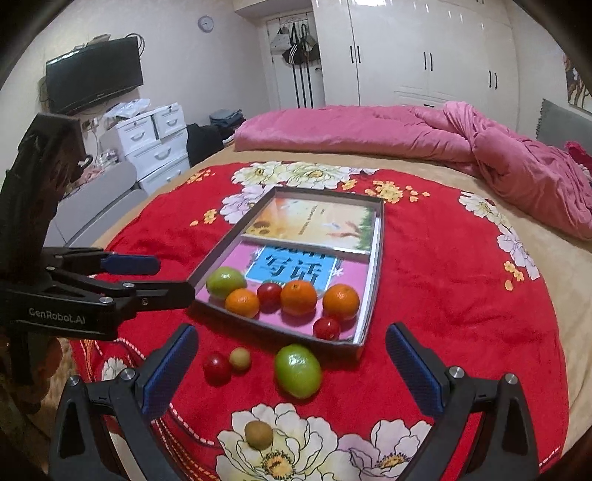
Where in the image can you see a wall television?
(94,85)

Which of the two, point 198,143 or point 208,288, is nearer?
point 208,288

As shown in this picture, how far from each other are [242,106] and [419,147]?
2.60 meters

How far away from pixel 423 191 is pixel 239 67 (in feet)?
9.75

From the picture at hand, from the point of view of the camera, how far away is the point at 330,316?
0.23 m

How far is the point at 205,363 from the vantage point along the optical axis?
21.0 cm

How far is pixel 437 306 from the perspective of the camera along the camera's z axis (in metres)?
0.24

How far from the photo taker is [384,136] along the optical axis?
63.6 centimetres

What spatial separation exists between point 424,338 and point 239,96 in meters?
3.07

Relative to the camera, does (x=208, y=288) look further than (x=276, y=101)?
No

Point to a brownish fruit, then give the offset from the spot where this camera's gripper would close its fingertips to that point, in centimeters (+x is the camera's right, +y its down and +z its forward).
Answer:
(258, 435), offset (-3.2, 11.7, 2.3)

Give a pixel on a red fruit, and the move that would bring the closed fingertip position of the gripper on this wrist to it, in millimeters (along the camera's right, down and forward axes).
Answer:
[216, 367], offset (-80, 75, 76)

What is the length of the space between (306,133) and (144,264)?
739 millimetres

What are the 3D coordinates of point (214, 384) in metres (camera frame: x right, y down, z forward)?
(-0.084, 0.133, 0.204)

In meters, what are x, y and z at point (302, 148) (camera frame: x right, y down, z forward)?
(0.033, -0.392, 0.740)

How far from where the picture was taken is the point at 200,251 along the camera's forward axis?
372mm

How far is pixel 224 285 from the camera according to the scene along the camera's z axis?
262mm

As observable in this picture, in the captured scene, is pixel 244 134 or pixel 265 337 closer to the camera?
pixel 265 337

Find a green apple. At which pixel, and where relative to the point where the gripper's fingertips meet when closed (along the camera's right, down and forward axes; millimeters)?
(225, 282), offset (-82, -8, 134)

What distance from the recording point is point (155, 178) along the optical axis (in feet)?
4.05

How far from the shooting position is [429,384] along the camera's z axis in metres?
0.06

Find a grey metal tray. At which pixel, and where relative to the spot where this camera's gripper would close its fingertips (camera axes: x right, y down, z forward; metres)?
(375, 269), offset (0.104, -0.022, 0.151)

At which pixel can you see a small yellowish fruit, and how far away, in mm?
(239, 357), 216 mm
